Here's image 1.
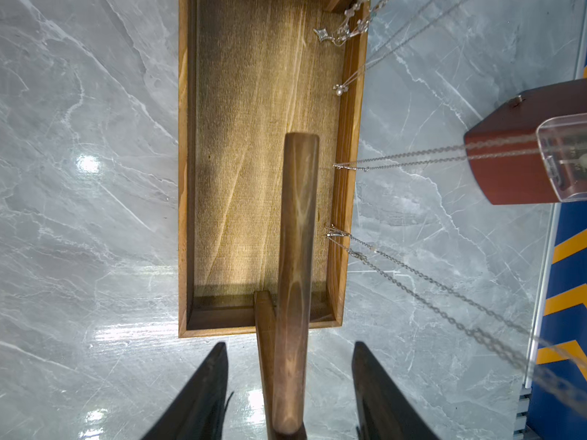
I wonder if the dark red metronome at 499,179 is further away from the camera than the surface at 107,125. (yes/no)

Yes

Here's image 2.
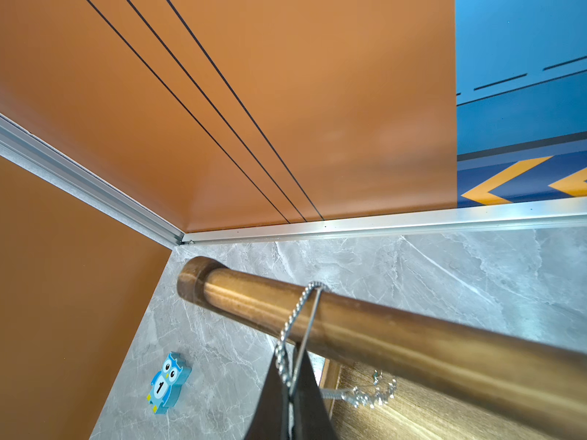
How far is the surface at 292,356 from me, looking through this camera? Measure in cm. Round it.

9

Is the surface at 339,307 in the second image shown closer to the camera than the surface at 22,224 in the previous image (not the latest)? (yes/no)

Yes

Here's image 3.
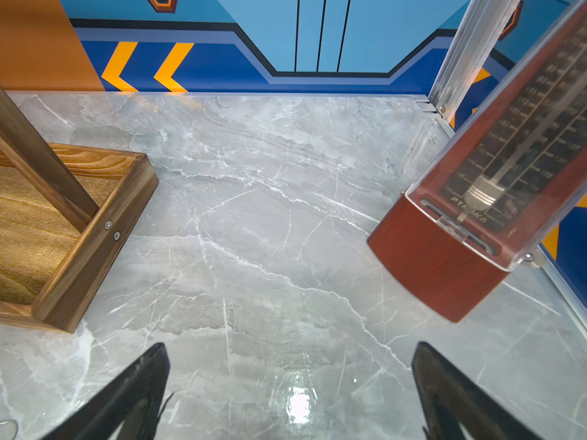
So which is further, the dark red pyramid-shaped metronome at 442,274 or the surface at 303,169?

surface at 303,169

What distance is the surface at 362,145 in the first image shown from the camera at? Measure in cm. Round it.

26

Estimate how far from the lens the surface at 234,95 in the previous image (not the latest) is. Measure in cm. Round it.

27

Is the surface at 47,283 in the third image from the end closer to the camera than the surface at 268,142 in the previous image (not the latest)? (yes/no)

Yes

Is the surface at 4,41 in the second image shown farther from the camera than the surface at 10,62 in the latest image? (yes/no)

No

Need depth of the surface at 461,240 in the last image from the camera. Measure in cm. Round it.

16

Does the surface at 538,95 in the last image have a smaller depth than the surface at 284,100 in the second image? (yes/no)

Yes

